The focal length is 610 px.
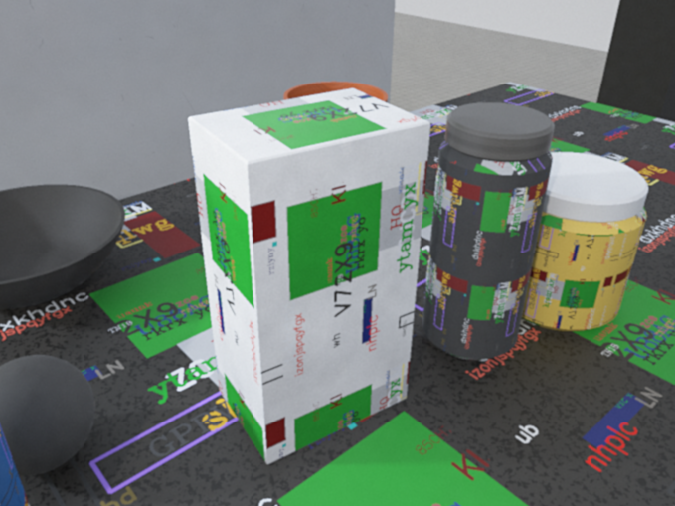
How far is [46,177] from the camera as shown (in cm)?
77.0

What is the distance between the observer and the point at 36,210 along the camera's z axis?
0.487 metres

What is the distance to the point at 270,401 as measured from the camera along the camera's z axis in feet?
0.952

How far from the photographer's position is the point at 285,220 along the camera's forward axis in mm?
247

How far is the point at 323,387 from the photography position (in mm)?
307

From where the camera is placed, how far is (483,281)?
1.126 feet

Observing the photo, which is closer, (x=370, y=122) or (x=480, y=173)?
(x=370, y=122)

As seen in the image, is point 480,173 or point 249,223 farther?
point 480,173

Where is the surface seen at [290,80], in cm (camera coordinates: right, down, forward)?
(-7.5, -27.6, 96.6)

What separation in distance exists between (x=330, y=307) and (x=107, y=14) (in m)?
0.622

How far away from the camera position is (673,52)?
2.485m

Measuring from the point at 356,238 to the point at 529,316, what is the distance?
0.183m

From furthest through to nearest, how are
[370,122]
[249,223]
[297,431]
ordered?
1. [297,431]
2. [370,122]
3. [249,223]

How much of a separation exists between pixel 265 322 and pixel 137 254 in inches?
9.93

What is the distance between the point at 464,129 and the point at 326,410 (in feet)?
0.526

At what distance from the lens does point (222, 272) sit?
0.288 m

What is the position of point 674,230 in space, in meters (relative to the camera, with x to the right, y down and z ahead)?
(0.289, -0.020, 0.526)
